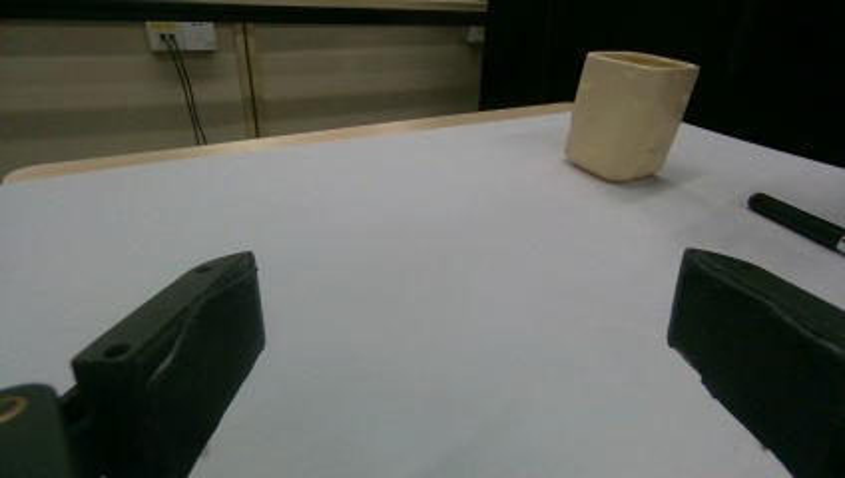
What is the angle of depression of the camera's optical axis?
~32°
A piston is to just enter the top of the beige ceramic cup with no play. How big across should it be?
~0.082 m
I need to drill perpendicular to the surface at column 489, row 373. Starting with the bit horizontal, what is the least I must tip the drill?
~90°
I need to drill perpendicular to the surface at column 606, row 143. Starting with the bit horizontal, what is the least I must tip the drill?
~3°
